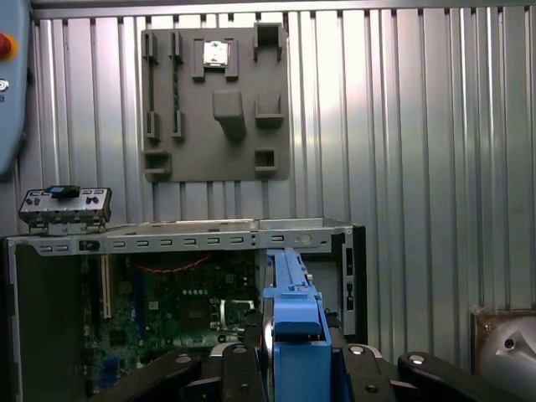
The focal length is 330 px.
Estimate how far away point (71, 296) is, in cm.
43.5
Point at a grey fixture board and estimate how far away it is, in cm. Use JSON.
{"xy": [237, 141], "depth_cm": 47.1}
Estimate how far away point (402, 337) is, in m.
0.486
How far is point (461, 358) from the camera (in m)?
0.488
